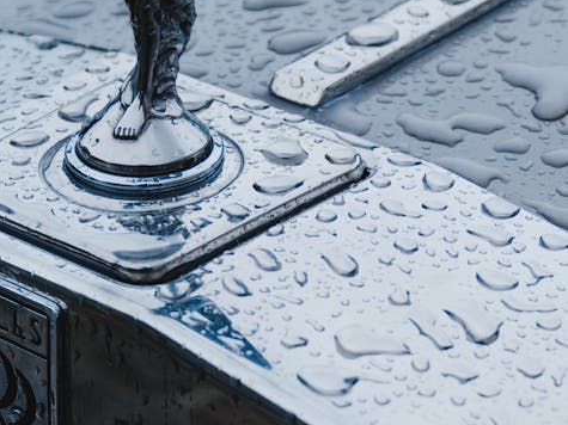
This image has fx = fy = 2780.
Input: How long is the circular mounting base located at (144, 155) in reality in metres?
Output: 0.030
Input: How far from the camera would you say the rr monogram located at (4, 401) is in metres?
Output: 0.513
